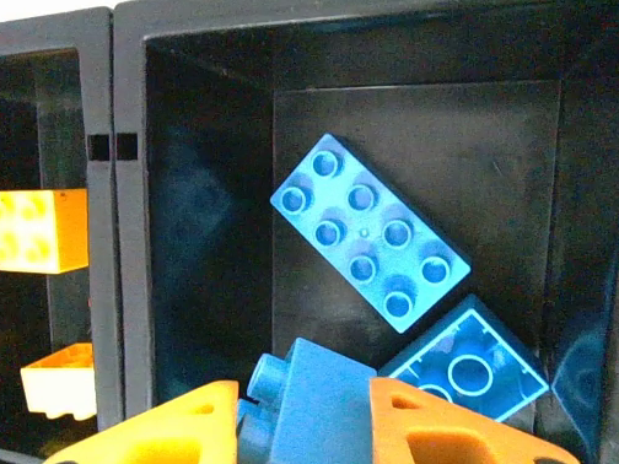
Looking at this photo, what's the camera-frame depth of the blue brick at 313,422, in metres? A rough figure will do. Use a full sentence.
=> The distance between the lens and the blue brick at 313,422 is 0.08 metres.
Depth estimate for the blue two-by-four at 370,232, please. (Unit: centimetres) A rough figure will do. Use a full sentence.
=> The z-distance from the camera to the blue two-by-four at 370,232 is 16 centimetres.
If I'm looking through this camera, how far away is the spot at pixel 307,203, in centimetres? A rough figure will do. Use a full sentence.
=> The distance from the camera to the spot at pixel 307,203 is 16 centimetres.
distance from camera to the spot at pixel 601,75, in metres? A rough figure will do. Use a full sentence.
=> In camera coordinates, the spot at pixel 601,75 has a depth of 0.11 metres.
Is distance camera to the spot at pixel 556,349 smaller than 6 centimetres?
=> No
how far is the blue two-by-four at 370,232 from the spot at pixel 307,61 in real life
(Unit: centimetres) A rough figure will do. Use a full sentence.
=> Measured in 3D, the distance from the spot at pixel 307,61 to the blue two-by-four at 370,232 is 6 centimetres.
